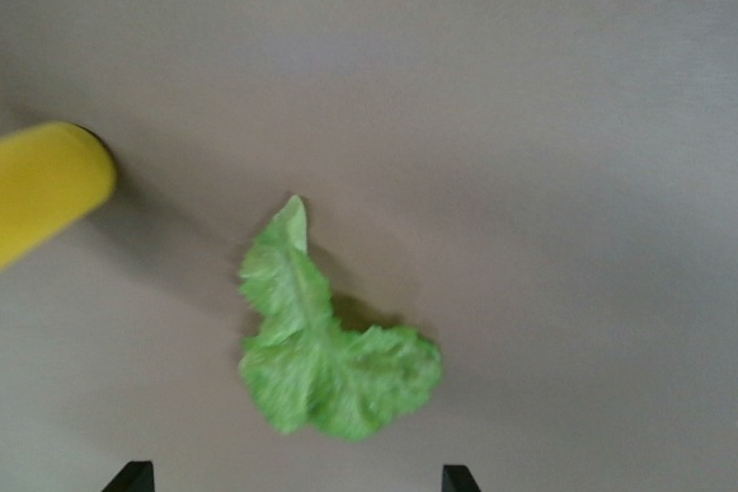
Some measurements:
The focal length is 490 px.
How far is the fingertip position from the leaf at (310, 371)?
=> 0.144 m
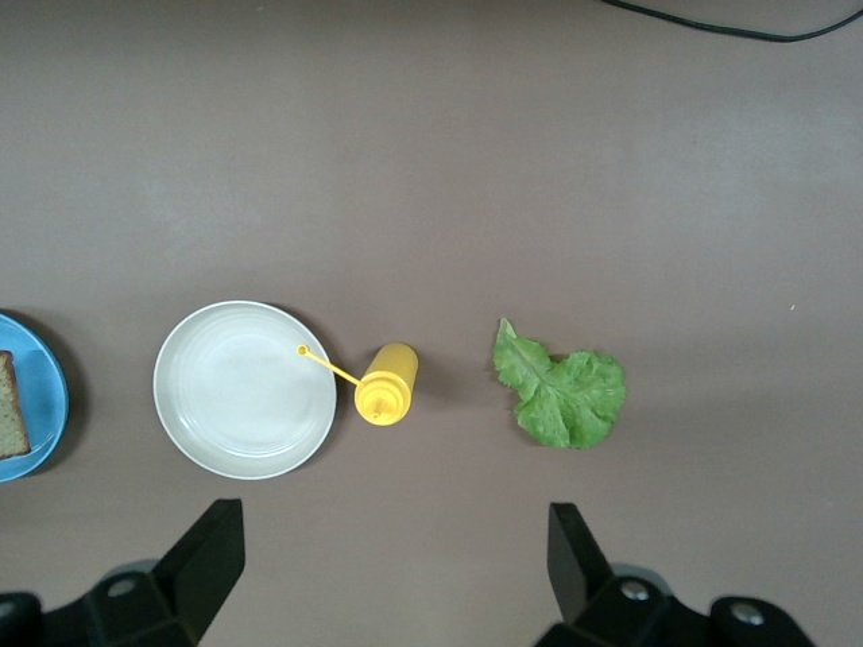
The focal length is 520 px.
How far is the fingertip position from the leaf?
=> 0.433 m
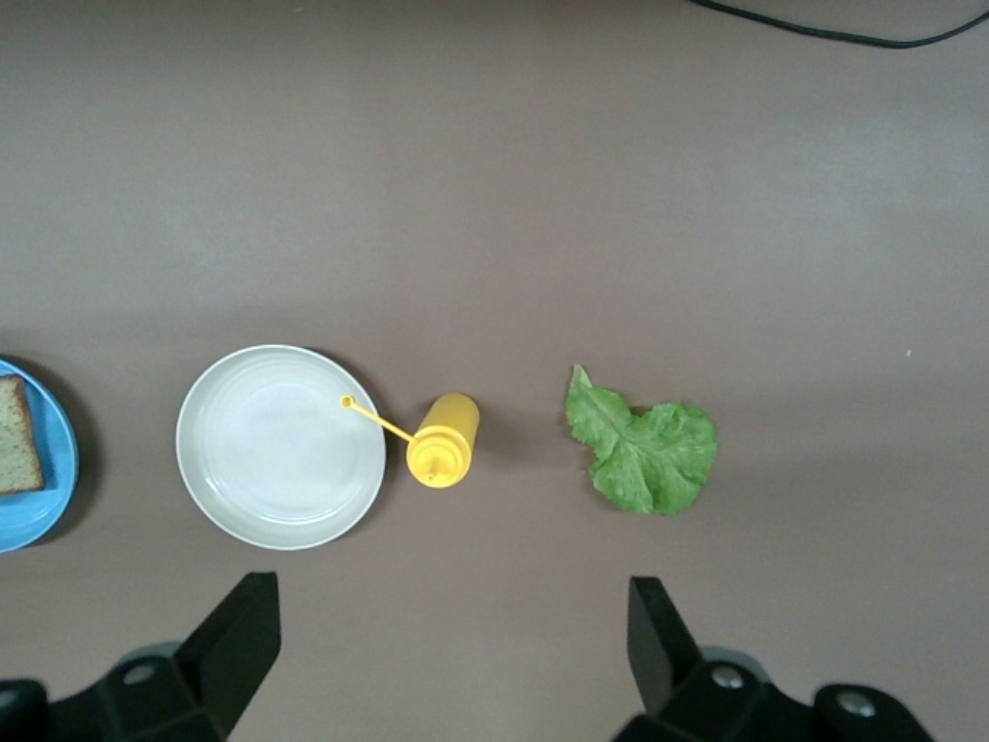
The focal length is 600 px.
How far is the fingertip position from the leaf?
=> 0.433 m
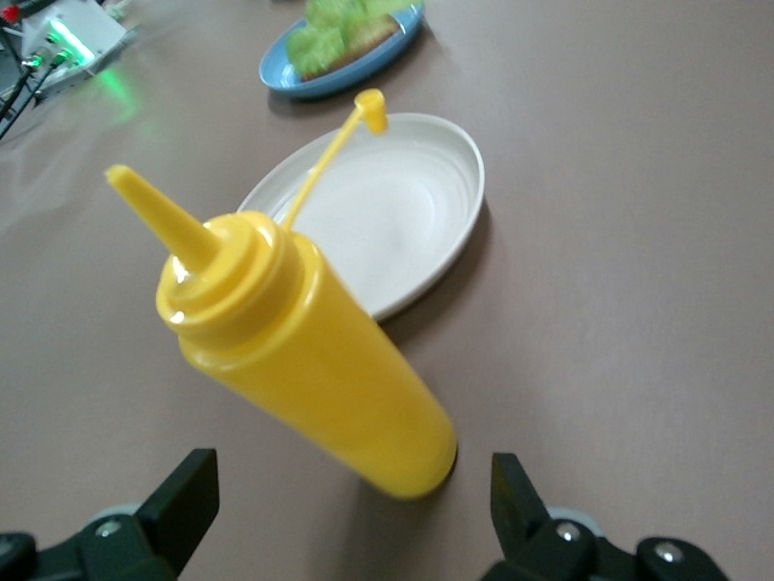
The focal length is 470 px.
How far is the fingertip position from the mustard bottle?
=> 0.077 m
